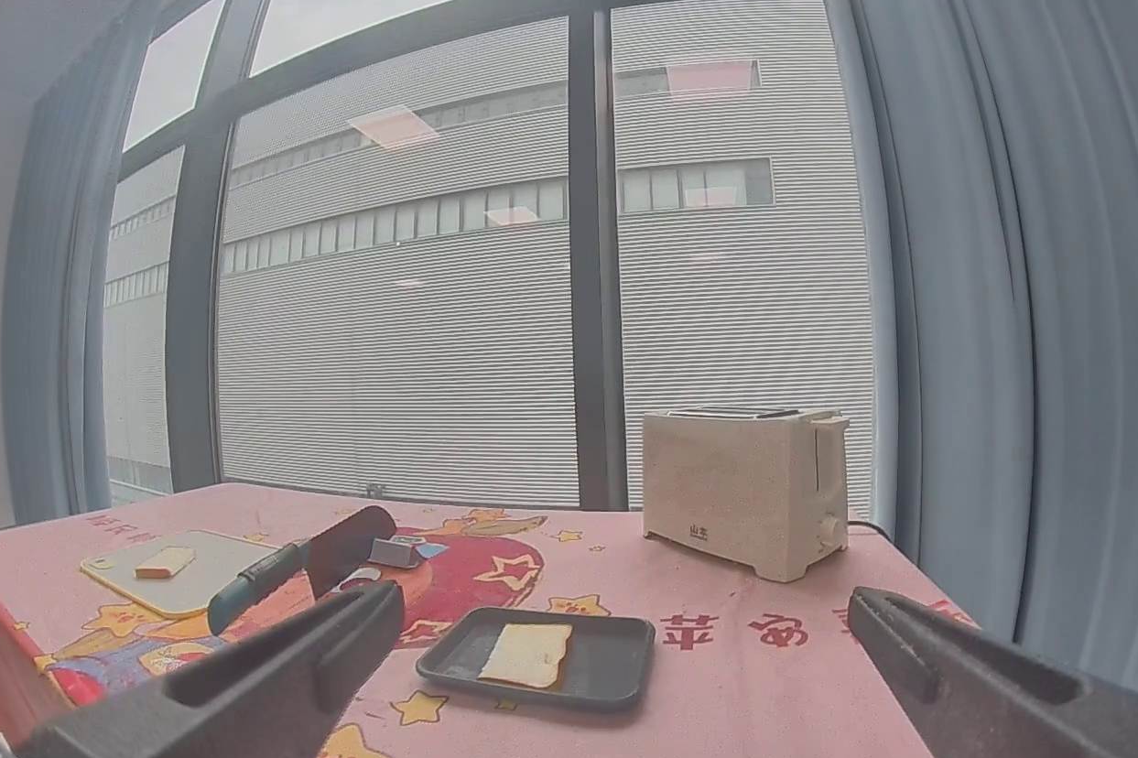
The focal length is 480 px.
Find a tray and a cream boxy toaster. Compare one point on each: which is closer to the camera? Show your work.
Tray: at (608, 649), depth ≈ 32.8 cm
Cream boxy toaster: at (749, 488), depth ≈ 46.2 cm
Depths: 32.8 < 46.2
Closer to the camera: tray
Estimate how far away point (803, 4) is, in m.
0.98
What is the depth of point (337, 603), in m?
0.08
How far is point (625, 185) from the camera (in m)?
1.06
